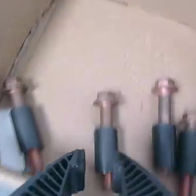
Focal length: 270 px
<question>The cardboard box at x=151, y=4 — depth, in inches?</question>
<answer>9.7in</answer>
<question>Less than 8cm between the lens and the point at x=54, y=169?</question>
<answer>no</answer>
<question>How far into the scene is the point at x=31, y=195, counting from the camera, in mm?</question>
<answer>96mm</answer>
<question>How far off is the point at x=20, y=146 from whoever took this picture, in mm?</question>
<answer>197mm</answer>
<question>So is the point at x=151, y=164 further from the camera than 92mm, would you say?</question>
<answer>yes</answer>
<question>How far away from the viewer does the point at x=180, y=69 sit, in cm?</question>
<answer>23.6cm</answer>
